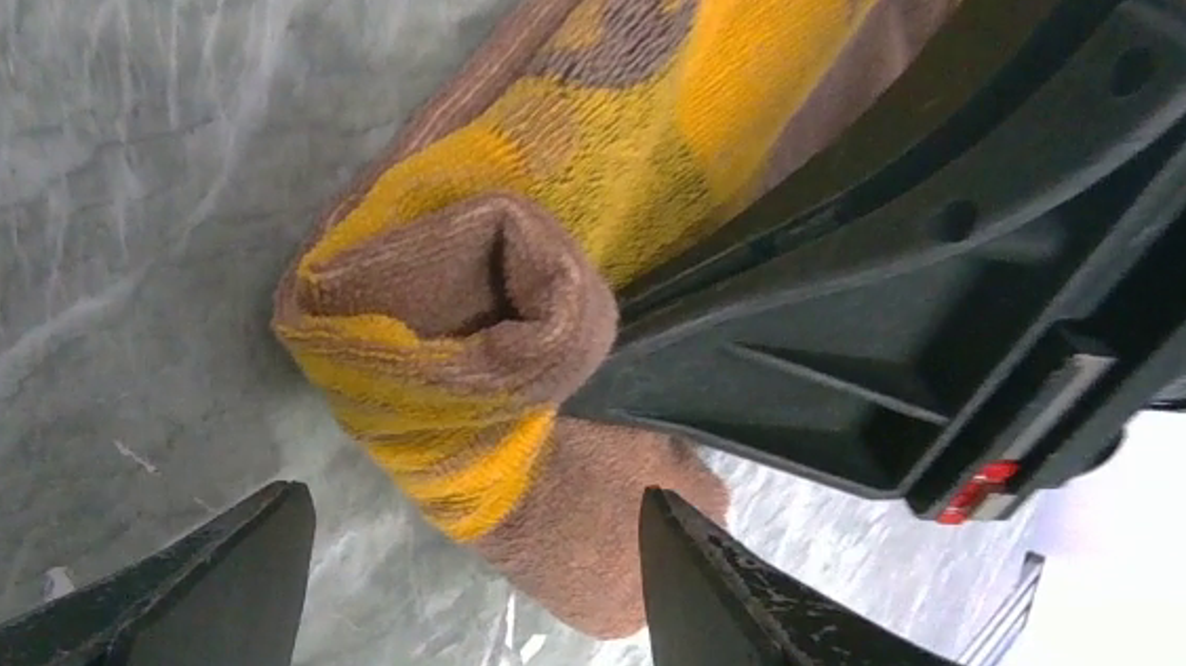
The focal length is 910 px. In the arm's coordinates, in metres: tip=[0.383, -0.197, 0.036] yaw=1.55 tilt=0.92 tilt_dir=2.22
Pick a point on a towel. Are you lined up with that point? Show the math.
Towel: at (719, 28)
Going straight down, the gripper lands at: (423, 476)
Gap right in the picture ≈ 0.079 m
Gap up in the picture ≈ 0.074 m
Picture right, in the arm's axes = (cos(yaw), sin(yaw)) = (cos(1.55), sin(1.55)) = (0.021, 1.000)
Picture up, in the arm's axes = (-sin(yaw), cos(yaw)) = (-1.000, 0.021)
Move = gap right × picture right + gap up × picture up = 0.079 × (0.021, 1.000) + 0.074 × (-1.000, 0.021) = (-0.072, 0.081) m
Target = tip + move = (0.383, -0.197) + (-0.072, 0.081) = (0.311, -0.116) m
Distance to move = √((-0.072)² + 0.081²) = 0.108 m
Lined up (within 0.02 m)? 0.108 ≥ 0.02, so no
